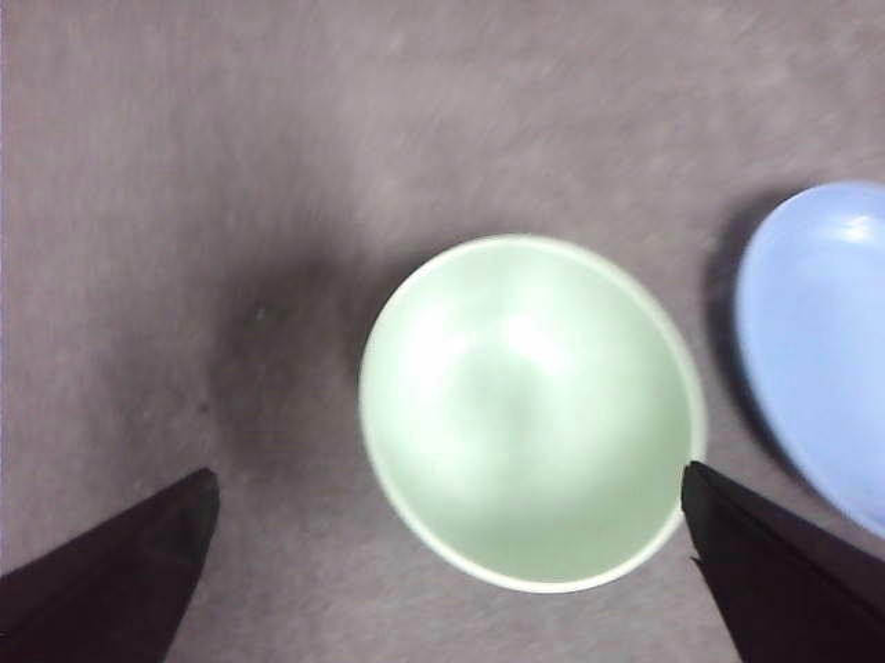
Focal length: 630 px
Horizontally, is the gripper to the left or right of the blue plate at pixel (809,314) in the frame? left
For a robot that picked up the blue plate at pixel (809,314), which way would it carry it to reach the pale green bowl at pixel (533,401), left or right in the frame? left
